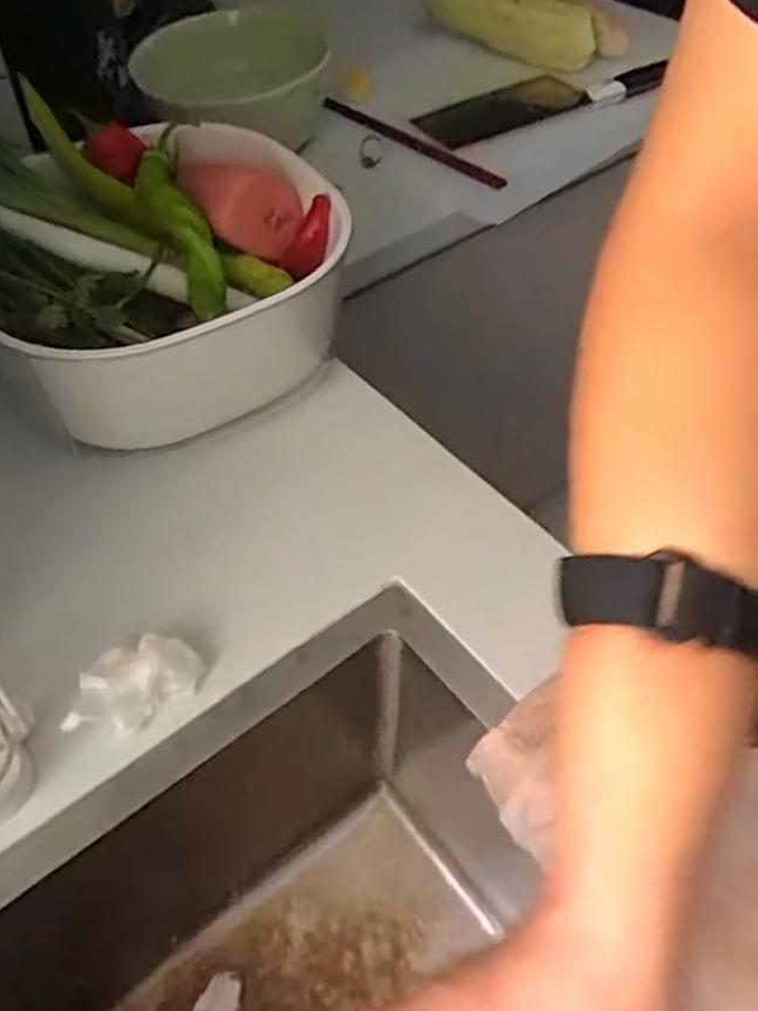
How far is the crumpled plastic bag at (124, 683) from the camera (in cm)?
41.2
